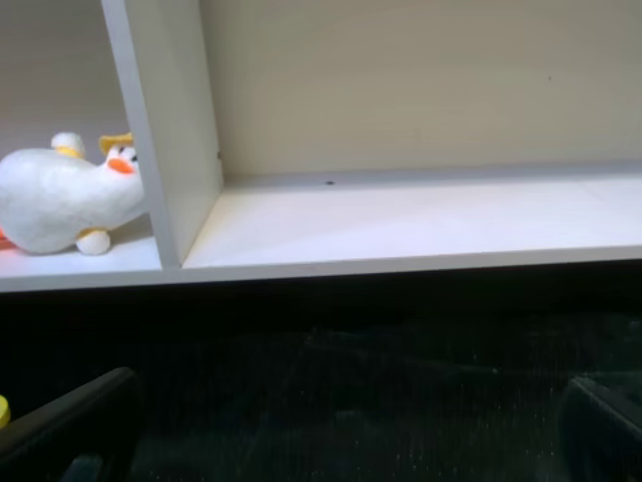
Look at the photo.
sideways offset of the white plush duck seen at (60,198) from fingertips	left by 20 cm
the white plush duck seen at (60,198) ahead of fingertips along the gripper's axis	20 cm
